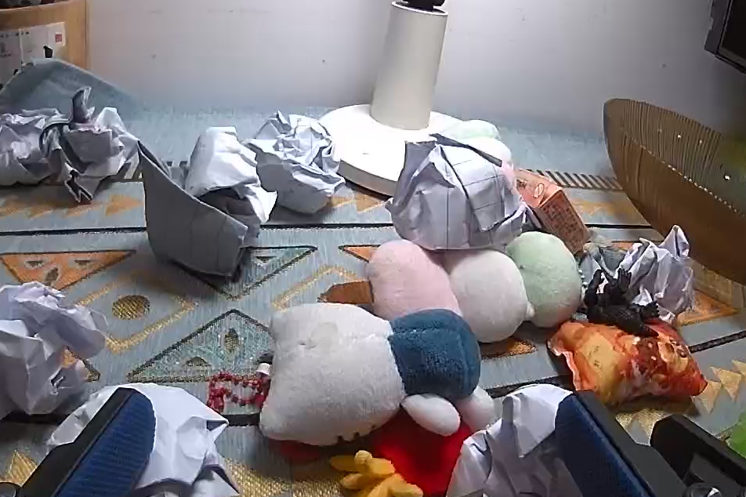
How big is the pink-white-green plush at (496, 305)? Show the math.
Physical size ≈ 4.2 cm
Edge pixels: (475, 253), (509, 336)
Size in the image = sqrt((509 - 475)^2 + (336 - 253)^2) = 90 px
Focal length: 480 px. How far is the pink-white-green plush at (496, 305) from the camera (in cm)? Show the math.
Distance from the camera = focal length * physical size / size in the image = 480 * 4.2 / 90 = 22.4 cm
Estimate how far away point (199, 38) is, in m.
0.38
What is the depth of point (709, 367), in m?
0.22
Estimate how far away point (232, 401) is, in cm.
17.7
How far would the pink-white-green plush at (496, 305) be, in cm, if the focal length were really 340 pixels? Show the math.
Distance from the camera = focal length * physical size / size in the image = 340 * 4.2 / 90 = 15.9 cm
